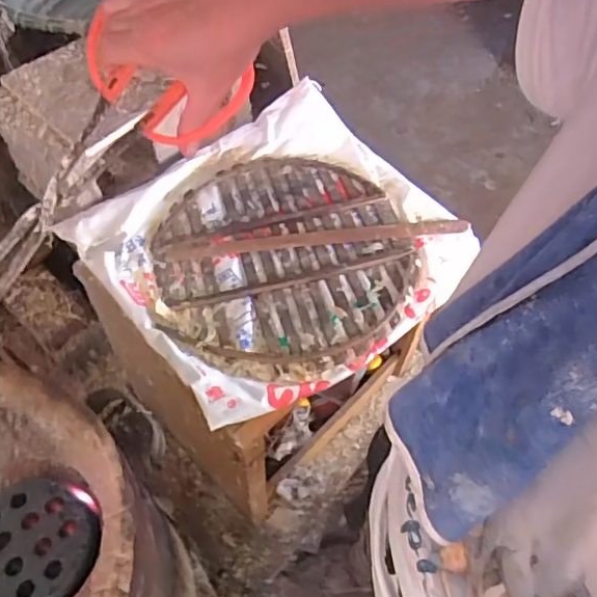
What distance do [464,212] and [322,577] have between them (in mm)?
1063

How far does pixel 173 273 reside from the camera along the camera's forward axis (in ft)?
2.700

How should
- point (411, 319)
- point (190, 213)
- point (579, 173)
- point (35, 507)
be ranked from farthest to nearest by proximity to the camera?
1. point (190, 213)
2. point (411, 319)
3. point (35, 507)
4. point (579, 173)

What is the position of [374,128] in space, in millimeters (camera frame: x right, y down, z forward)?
(260, -587, 1954)

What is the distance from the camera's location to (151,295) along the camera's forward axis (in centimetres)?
80.1

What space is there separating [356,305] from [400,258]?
0.340 feet

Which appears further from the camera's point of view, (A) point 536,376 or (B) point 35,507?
(B) point 35,507

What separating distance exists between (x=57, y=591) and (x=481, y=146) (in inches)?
70.74

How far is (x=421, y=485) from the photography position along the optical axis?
296 millimetres

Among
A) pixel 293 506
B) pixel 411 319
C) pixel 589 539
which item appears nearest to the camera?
pixel 589 539

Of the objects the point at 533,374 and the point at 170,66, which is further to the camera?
the point at 170,66

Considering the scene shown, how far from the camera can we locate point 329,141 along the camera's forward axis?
0.965 meters

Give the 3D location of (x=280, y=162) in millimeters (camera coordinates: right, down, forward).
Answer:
(-29, -228, 951)

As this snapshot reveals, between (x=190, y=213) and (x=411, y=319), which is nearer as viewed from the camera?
(x=411, y=319)

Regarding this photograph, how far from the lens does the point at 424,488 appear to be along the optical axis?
0.965 feet

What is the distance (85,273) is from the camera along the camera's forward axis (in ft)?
2.707

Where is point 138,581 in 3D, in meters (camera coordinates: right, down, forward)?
(-0.131, 0.230, 0.493)

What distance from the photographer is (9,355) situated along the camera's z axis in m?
1.264

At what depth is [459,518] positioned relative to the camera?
0.274 meters

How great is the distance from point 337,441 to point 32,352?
67.6 centimetres

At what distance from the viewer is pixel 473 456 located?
0.862 ft

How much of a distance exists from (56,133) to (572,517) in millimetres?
783

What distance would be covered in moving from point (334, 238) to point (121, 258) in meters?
0.309
